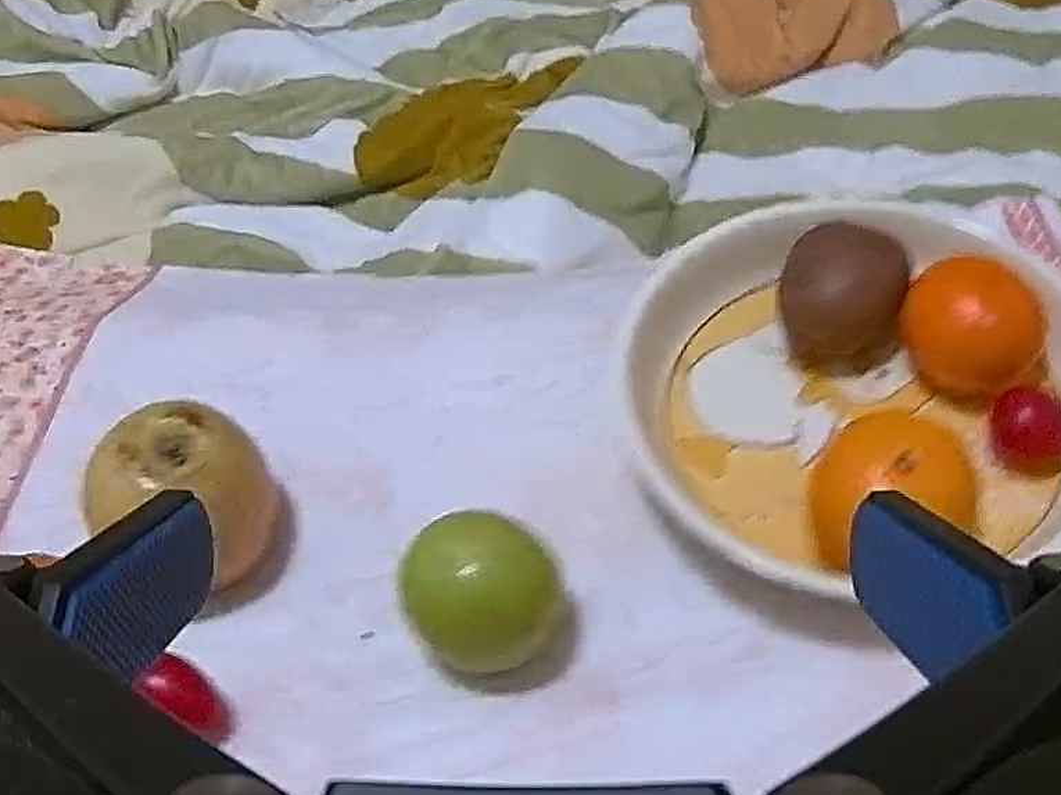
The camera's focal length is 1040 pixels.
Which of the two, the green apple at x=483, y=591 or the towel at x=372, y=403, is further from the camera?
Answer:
The towel, by depth.
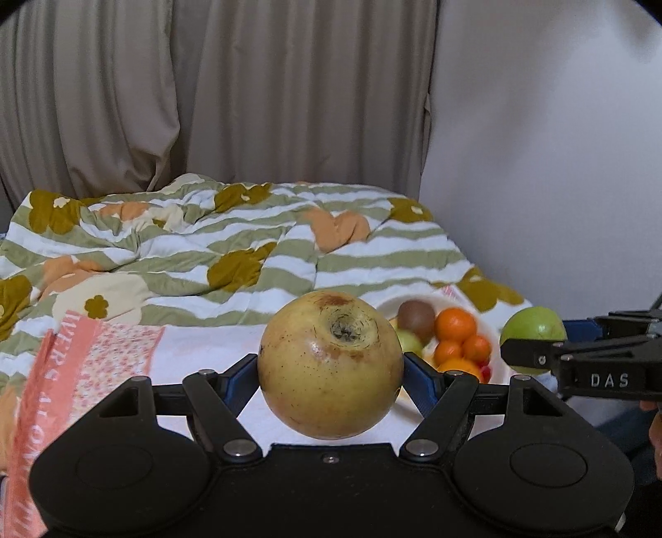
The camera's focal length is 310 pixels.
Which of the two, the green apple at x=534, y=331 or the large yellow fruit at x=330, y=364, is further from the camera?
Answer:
The green apple, by depth.
